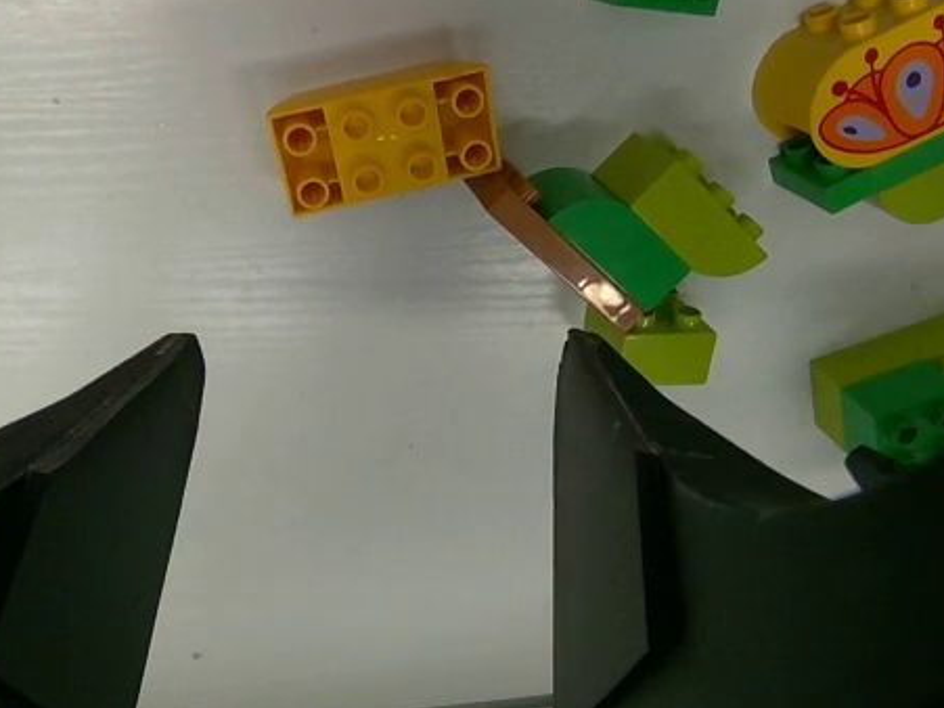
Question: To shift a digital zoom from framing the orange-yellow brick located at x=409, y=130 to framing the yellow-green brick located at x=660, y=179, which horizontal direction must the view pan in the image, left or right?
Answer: right

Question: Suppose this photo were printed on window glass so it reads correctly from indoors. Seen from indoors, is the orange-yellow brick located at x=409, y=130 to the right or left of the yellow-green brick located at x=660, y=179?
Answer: left

